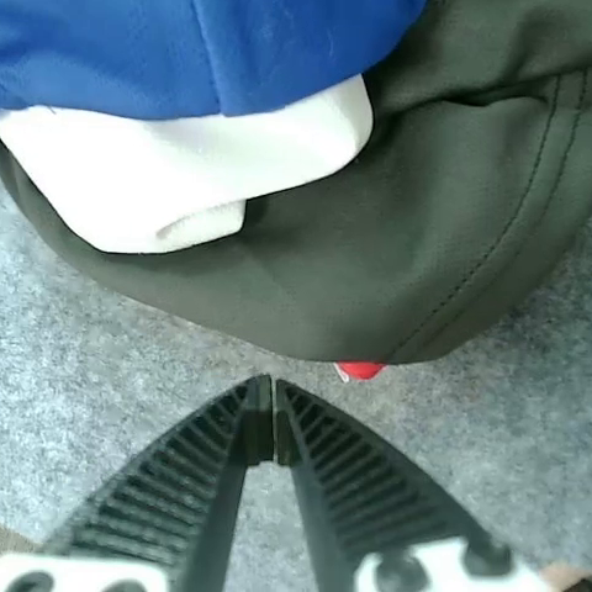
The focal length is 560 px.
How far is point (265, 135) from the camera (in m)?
0.131
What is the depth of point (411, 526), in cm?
8.4
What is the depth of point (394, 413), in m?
0.182
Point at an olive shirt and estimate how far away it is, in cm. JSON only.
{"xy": [453, 236], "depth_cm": 13.5}
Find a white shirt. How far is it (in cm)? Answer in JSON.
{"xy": [170, 173], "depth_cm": 13.4}
